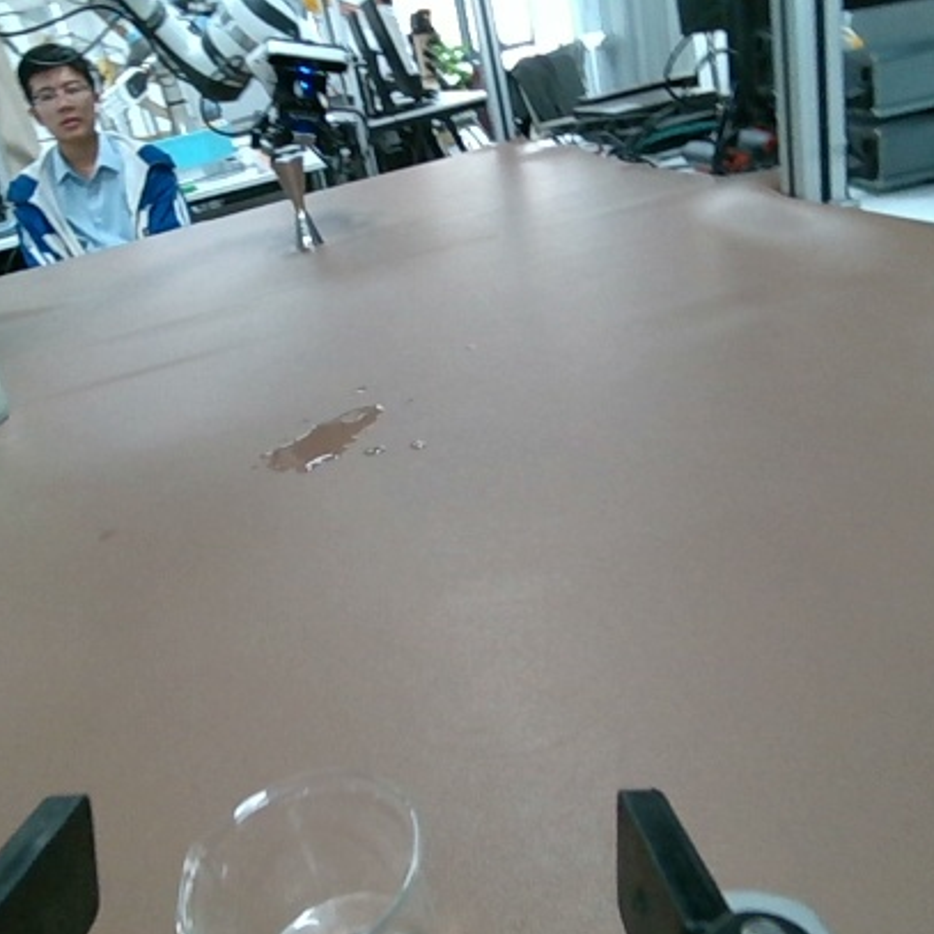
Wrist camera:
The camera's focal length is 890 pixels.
In which lateral direction, left or right, does the cup at pixel (304, 898) sit relative to the gripper?
Left.
so is the spill at pixel (324, 441) left of the tool tip or what
True or false?
True.
Given the wrist camera frame, should the end effector be moved up or down to point directly at the cup at pixel (304, 898)?
Down.
Which vertical way does the arm shift, in its camera's picture, to aim straight at the spill at pixel (324, 441)?
Up.
Suppose you drive the end effector forward by 4 cm. Would you still come up short of the cup at pixel (304, 898)? True or false?
True.
